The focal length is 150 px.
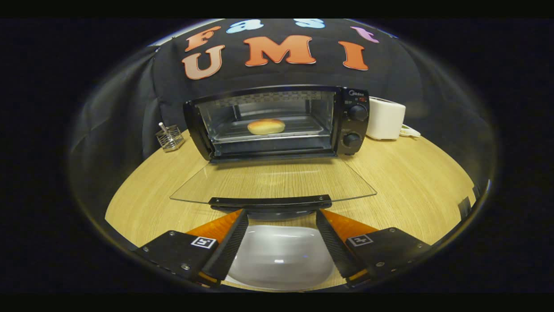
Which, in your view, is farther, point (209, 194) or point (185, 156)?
point (185, 156)

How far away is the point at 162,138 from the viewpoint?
504mm

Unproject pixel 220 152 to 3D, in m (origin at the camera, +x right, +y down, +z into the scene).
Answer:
(-0.138, -0.011, 0.343)

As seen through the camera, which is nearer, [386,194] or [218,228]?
[218,228]

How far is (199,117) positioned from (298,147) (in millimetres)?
231

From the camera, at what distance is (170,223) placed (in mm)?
202

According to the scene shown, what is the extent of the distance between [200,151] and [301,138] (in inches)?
9.60

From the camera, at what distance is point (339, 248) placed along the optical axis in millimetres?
73

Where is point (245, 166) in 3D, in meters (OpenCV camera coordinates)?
(-0.076, 0.029, 0.340)

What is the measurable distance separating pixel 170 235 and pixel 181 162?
436 millimetres

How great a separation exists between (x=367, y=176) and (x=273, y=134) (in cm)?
21.9

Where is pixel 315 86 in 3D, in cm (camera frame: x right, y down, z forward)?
(6.6, -14.2, 22.6)

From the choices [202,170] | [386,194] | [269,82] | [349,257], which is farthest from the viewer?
[269,82]

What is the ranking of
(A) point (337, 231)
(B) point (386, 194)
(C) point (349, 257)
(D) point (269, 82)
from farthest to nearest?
1. (D) point (269, 82)
2. (B) point (386, 194)
3. (A) point (337, 231)
4. (C) point (349, 257)

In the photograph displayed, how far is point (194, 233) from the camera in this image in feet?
0.284

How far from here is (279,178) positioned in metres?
0.291

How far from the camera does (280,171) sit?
30.8 centimetres

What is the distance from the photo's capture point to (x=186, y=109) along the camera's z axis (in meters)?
0.250

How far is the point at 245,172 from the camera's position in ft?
1.058

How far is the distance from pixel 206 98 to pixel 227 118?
0.149 metres

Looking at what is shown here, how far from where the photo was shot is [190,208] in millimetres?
235

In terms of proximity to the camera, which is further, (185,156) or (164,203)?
(185,156)

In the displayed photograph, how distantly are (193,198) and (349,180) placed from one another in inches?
12.64
